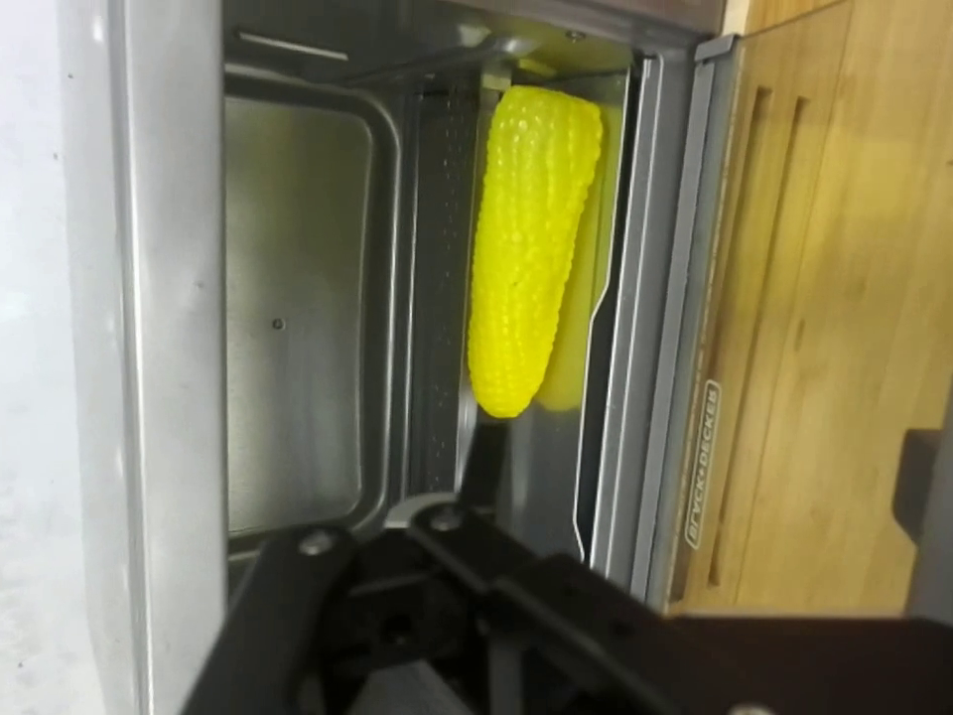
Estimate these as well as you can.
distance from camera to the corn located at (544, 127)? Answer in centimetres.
30.8 cm
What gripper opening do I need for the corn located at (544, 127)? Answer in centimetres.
4.6 cm
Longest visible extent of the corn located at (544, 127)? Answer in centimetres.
15.6 cm
